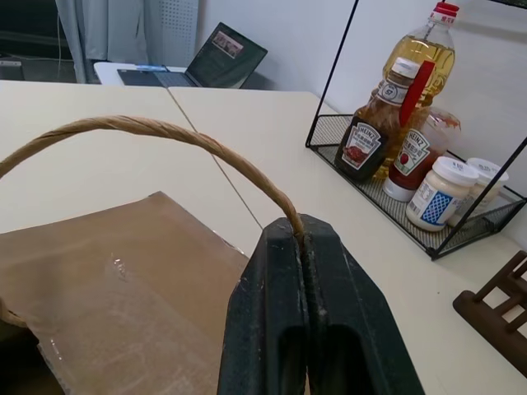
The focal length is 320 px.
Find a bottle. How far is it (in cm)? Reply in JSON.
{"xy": [361, 152], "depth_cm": 50.6}
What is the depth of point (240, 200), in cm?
42.5
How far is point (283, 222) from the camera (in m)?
0.086
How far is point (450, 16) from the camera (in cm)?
43.4
